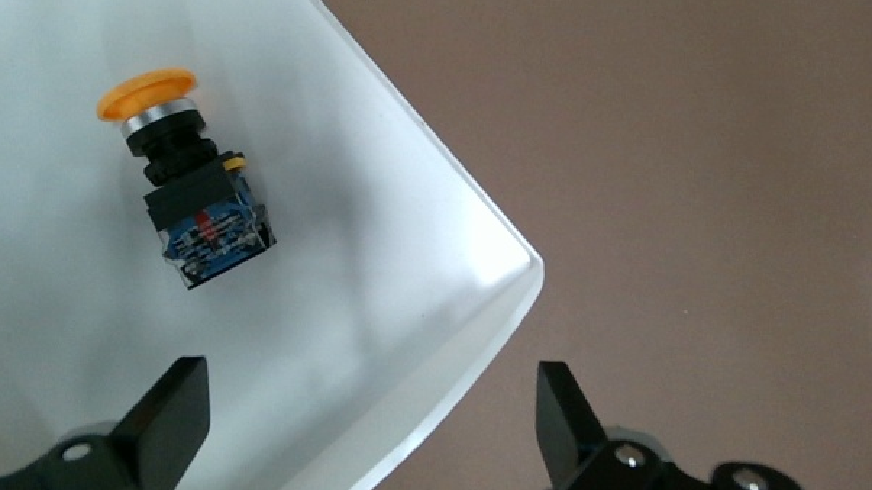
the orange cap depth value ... 21.3 cm.
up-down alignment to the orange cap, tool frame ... 8.5 cm up.
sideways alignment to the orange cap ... 8.6 cm to the left.
